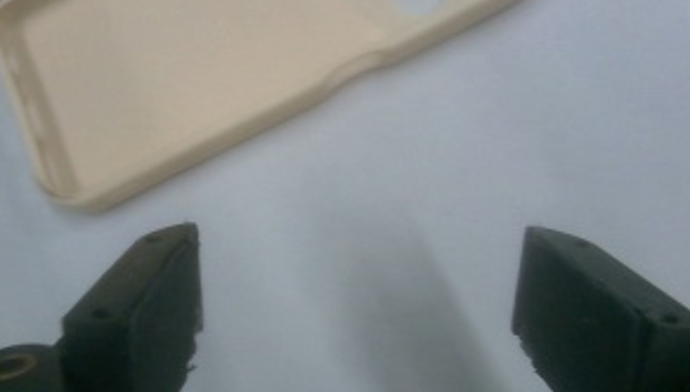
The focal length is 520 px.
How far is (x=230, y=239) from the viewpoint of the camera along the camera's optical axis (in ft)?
0.498

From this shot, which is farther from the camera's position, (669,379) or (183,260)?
(183,260)

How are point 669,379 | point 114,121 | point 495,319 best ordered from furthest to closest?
point 114,121, point 495,319, point 669,379

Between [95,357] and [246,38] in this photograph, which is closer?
[95,357]

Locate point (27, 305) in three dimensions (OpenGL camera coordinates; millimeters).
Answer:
(-98, -34, -151)

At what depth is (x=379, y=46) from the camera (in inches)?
6.28

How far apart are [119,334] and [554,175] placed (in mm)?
126

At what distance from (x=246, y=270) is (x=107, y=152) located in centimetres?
6.1

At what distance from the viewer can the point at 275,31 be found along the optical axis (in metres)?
0.168

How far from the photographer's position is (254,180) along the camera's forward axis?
6.14 inches

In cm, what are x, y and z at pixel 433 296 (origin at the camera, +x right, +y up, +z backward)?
(2.4, -2.8, -14.4)

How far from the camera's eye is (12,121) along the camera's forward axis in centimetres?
16.7

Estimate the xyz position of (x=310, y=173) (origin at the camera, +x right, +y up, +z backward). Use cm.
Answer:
(-1.1, 0.7, -15.5)

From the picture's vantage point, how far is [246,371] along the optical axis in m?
0.142

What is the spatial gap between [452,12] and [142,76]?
0.329 feet

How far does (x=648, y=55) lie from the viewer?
158mm

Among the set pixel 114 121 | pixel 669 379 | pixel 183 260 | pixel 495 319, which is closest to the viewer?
pixel 669 379

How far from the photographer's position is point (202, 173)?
158mm

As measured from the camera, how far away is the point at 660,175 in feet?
0.487

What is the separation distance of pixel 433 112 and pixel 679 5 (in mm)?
79

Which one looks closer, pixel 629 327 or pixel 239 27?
pixel 629 327

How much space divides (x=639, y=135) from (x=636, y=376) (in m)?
0.107

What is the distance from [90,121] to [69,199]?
2.8 cm
